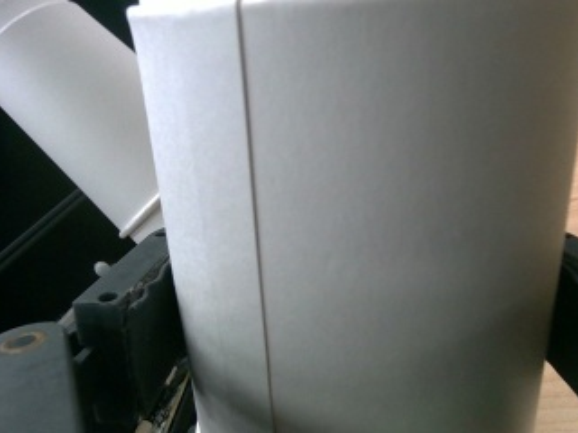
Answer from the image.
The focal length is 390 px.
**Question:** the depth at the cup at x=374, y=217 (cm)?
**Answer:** 5.2

